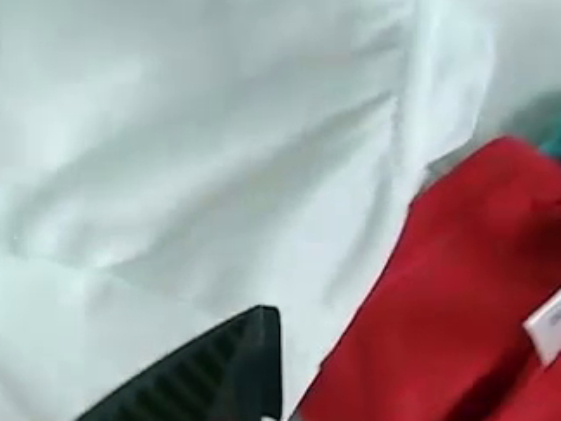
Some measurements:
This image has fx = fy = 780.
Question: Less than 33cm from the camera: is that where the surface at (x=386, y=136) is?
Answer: yep

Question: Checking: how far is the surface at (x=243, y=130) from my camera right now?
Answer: 24.1cm

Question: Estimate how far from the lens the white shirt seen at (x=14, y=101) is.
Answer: 23.0cm

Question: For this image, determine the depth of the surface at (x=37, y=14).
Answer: 23.0cm

